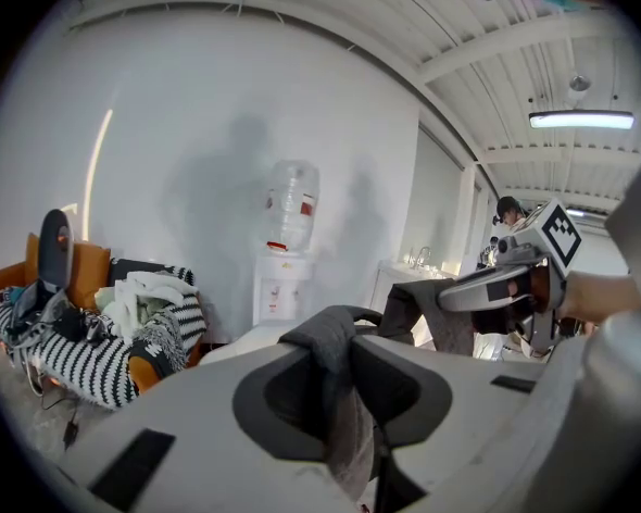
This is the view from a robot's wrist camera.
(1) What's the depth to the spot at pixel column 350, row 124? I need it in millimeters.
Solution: The depth is 1030 millimeters.
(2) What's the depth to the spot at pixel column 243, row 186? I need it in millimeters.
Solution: The depth is 873 millimeters.
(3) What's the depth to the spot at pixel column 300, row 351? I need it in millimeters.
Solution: The depth is 87 millimeters.
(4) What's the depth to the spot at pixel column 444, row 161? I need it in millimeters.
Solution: The depth is 1813 millimeters.
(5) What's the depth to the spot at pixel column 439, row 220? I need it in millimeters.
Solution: The depth is 1974 millimeters.
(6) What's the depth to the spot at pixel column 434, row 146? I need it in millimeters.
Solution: The depth is 1655 millimeters.
